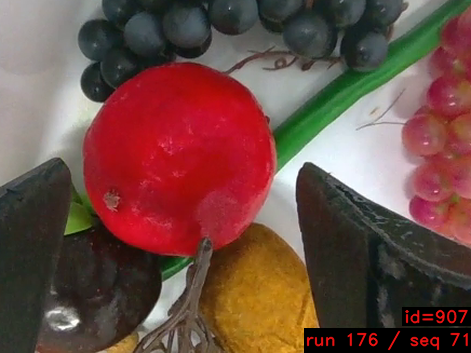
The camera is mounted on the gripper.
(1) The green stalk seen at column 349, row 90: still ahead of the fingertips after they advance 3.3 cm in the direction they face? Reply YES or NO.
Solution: YES.
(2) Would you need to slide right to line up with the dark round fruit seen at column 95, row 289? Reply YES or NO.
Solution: NO.
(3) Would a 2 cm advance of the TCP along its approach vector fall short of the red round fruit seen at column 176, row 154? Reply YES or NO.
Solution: NO.
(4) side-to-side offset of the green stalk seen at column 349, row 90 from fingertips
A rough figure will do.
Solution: Right 7 cm.
